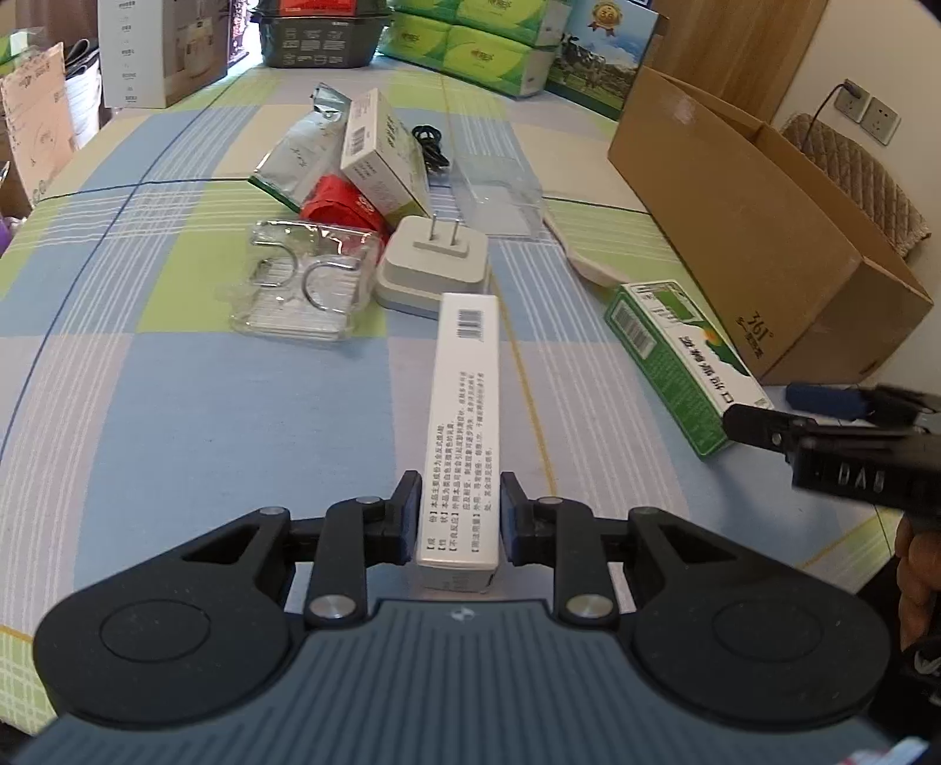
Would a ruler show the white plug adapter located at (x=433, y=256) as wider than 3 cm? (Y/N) Y
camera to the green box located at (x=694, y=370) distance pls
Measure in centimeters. It's 22.2 cm away.
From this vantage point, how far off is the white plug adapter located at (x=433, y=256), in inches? 9.4 in or so.
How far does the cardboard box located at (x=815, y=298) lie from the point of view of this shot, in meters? 0.216 m, roughly.
